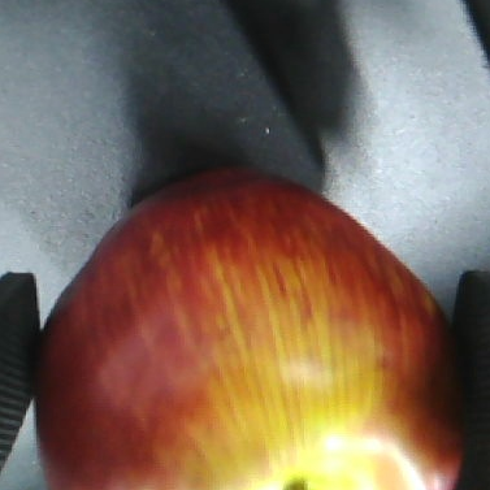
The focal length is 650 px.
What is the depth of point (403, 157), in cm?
15.6
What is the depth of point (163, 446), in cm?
9.2
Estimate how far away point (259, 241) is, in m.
0.103
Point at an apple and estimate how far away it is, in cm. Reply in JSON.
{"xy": [241, 342], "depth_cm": 9.5}
